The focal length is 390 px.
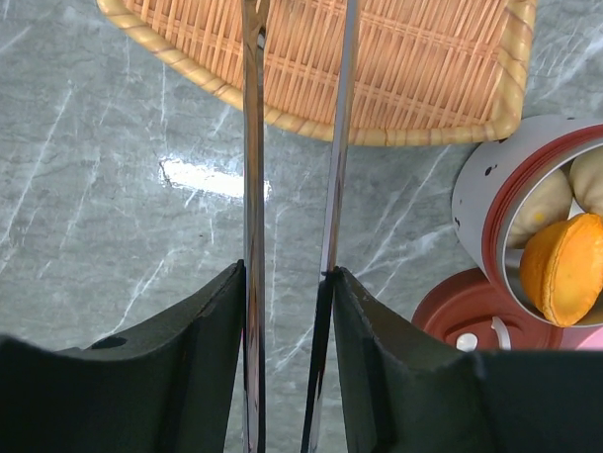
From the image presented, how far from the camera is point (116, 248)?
0.955 feet

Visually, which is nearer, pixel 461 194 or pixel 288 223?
pixel 461 194

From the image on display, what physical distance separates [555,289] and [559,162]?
7.6 centimetres

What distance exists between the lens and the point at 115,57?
0.24m

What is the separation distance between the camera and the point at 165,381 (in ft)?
0.21

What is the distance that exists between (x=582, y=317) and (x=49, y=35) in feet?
1.18

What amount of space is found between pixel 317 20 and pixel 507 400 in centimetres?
23.2

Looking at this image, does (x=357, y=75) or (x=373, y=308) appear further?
(x=357, y=75)

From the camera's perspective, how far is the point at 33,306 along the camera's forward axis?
311mm

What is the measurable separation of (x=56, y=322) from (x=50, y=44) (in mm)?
213

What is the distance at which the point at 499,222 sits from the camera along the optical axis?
202mm

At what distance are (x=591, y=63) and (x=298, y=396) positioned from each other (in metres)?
0.33

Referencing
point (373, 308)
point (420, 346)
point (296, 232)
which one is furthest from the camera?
point (296, 232)

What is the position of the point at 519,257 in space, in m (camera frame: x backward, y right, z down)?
(-0.236, 0.134, 0.019)

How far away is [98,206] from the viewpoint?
27.8 centimetres

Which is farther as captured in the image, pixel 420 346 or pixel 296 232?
pixel 296 232

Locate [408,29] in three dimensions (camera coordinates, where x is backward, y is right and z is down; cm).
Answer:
(-22.1, 6.2, -11.4)

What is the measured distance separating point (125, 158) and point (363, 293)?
0.710 ft

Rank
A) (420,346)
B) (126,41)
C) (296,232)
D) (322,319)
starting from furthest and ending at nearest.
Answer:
(296,232) → (126,41) → (322,319) → (420,346)

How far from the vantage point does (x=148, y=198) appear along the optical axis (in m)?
0.28

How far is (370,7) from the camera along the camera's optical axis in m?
0.22

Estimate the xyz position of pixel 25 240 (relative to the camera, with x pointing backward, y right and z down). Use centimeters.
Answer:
(-28.9, -20.7, 1.1)

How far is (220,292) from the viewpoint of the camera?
111 millimetres
